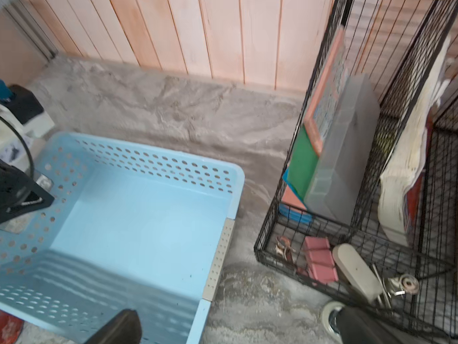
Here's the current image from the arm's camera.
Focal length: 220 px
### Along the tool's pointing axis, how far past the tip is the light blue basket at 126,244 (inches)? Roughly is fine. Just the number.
8

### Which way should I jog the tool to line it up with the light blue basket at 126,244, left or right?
left

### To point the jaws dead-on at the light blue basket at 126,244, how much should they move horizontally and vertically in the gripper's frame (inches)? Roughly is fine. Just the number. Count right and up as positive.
[-7, -5]

